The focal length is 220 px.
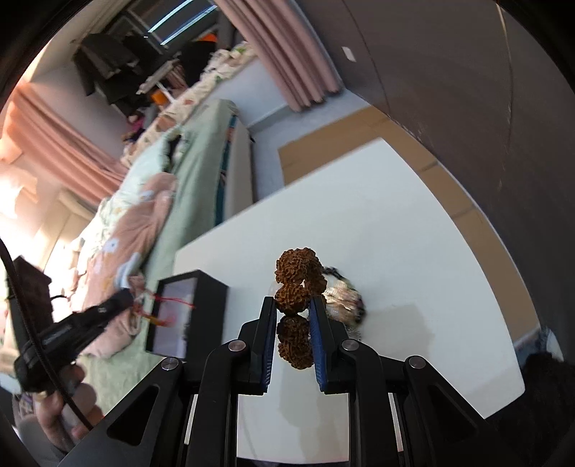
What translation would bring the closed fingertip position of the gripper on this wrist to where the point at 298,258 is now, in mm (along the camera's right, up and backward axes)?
(3, 30, -4)

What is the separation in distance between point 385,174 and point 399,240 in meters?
0.099

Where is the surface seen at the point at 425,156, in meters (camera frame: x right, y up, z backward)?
(0.566, 0.379, -0.745)

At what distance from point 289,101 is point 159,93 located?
3.562 feet

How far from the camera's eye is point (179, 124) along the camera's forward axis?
1.404m

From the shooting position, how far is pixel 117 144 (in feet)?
5.116

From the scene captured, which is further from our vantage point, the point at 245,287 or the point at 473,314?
the point at 245,287

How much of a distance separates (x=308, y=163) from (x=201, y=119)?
2.472 ft

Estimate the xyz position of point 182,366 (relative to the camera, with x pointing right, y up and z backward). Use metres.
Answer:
(-0.040, -0.044, -0.067)

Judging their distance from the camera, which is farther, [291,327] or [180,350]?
[180,350]

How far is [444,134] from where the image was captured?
55.2 cm

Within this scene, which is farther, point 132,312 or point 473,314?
point 132,312

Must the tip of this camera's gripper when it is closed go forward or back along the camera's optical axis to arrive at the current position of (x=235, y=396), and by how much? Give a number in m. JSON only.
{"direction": "back", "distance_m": 0.071}

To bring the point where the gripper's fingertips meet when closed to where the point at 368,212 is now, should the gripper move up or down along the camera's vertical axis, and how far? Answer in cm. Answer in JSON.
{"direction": "up", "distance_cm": 7.7}

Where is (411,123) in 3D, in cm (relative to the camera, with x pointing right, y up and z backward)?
(53.3, 54.8, -75.5)

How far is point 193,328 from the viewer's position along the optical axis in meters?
0.235

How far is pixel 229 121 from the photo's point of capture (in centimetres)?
118.1

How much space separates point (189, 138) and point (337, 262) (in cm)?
104.9

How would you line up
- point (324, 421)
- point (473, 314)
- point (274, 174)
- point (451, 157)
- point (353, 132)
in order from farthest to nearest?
1. point (274, 174)
2. point (353, 132)
3. point (451, 157)
4. point (324, 421)
5. point (473, 314)

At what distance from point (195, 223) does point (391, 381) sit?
580mm

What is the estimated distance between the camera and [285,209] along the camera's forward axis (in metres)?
0.325

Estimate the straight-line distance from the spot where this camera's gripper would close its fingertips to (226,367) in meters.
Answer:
0.068

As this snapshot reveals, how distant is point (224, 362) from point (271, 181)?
1186mm

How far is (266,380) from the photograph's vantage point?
2.72 inches

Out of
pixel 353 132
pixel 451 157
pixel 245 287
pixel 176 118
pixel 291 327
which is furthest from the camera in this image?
pixel 176 118

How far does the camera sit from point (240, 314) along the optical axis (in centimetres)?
27.3

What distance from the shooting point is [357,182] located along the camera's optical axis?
10.97 inches
